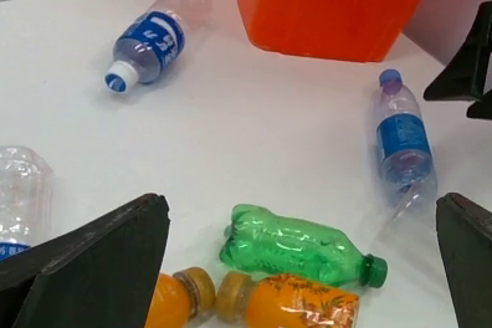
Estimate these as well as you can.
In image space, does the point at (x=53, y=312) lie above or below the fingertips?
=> Below.
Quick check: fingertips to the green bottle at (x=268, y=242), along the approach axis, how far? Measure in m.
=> 0.126 metres.
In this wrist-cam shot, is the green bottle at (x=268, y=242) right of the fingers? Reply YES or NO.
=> NO.
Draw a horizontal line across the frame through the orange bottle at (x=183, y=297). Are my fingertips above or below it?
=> Above.
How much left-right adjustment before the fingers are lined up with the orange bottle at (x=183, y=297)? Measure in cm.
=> Left 10.0 centimetres.
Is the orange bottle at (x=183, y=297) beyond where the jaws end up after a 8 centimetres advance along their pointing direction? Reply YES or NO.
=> NO.
